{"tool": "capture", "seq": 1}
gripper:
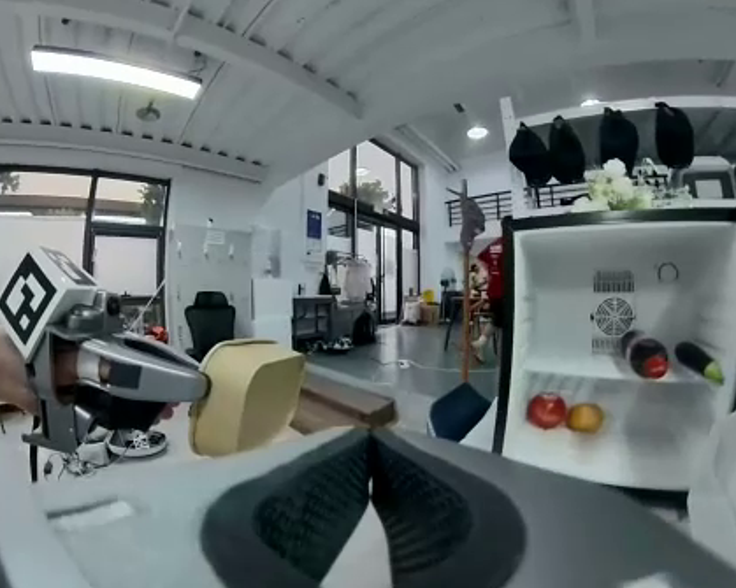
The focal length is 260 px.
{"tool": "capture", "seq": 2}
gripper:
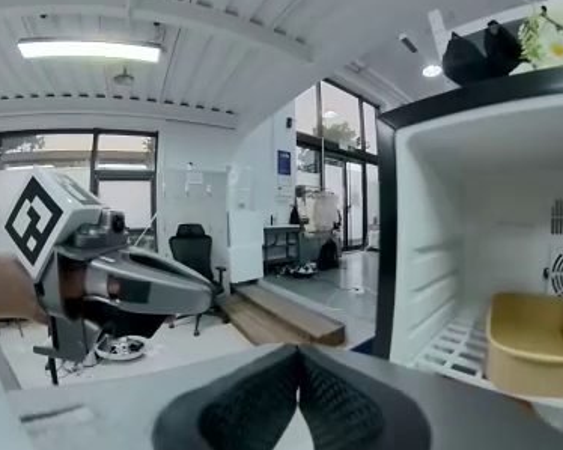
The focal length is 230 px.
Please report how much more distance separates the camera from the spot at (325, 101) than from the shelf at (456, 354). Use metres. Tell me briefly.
About 4.720 m.
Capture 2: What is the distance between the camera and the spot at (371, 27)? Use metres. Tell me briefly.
About 1.492 m from the camera.
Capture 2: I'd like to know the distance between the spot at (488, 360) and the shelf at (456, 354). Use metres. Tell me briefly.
Straight line: 0.057 m.
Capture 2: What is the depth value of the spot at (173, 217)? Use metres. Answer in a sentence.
The depth is 2.811 m.
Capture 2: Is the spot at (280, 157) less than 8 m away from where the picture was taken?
yes
